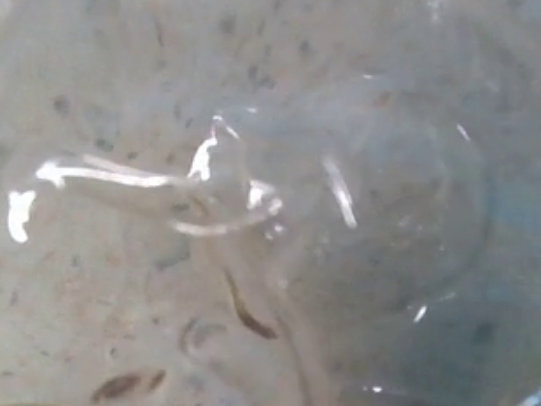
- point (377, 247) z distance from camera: 13.7 centimeters
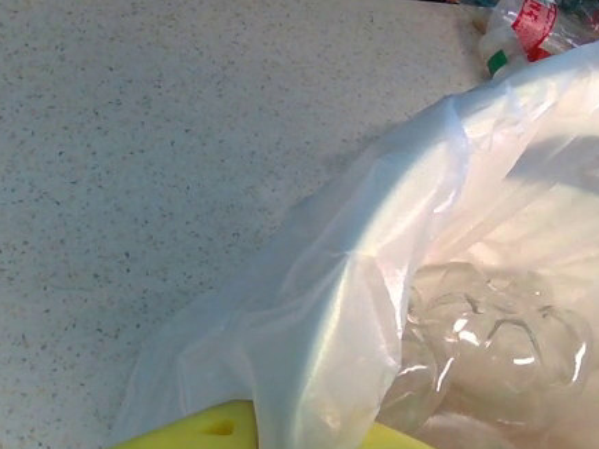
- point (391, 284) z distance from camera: 8.4 centimeters
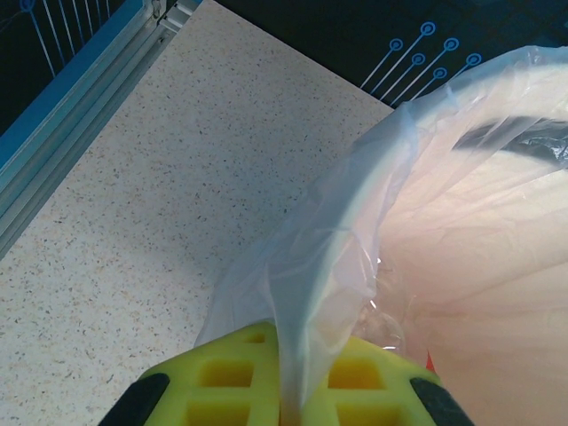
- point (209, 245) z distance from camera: 36.9 centimeters
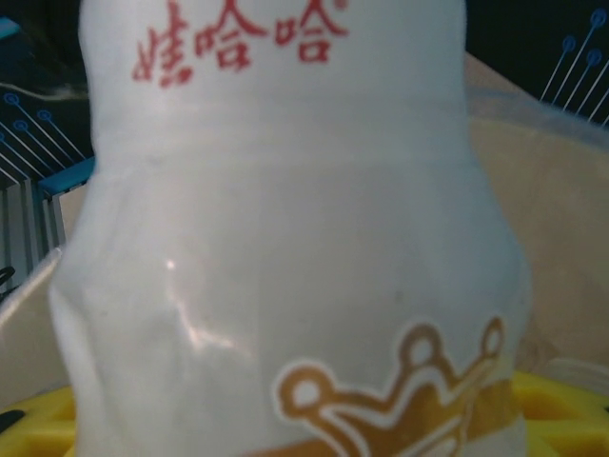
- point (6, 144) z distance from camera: 56.1 centimeters
